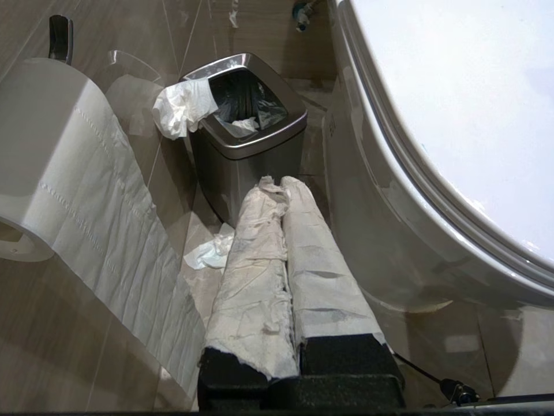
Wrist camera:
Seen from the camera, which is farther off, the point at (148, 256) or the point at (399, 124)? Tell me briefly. It's the point at (399, 124).
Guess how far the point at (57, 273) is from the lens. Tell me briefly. Around 33.4 centimeters.
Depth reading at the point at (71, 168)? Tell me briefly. 19.6 centimeters, roughly.
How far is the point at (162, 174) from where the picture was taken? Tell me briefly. That's 65.2 centimeters.
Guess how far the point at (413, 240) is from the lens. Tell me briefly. 46.6 centimeters from the camera.
